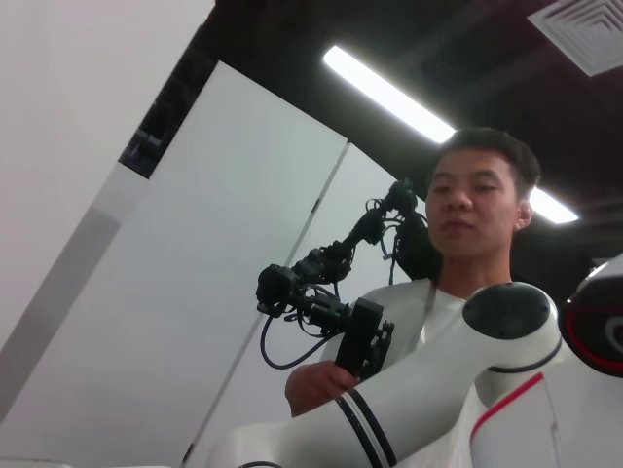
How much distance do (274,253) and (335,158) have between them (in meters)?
0.299

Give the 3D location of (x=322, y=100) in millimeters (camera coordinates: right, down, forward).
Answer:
(142, -1116, 4857)

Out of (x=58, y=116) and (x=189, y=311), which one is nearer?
(x=58, y=116)

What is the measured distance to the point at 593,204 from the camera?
429.6 cm

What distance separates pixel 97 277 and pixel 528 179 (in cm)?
86.3

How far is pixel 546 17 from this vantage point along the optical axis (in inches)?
115.55

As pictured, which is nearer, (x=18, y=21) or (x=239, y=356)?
(x=18, y=21)

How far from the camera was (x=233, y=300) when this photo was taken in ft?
4.444

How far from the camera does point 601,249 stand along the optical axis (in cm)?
475.8

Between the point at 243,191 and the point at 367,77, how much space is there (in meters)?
2.594

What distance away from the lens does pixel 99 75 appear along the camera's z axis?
749 mm

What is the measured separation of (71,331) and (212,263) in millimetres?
323

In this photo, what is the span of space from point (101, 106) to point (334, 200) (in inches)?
31.82

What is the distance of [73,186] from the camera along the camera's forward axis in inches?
28.71

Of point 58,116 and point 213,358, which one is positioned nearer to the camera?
point 58,116

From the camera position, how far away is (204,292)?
1.331m

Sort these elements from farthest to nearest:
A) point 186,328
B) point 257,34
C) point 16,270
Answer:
point 257,34, point 186,328, point 16,270

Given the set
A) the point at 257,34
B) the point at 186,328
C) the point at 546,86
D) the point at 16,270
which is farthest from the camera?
the point at 257,34

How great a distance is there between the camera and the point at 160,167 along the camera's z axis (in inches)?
52.34

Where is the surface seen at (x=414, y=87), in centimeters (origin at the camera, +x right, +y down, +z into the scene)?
(78.8, -108.6, 431.1)

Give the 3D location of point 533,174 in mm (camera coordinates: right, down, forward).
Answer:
(357, -99, 933)

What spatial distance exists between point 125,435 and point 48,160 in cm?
71.8

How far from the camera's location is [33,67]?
0.717 m
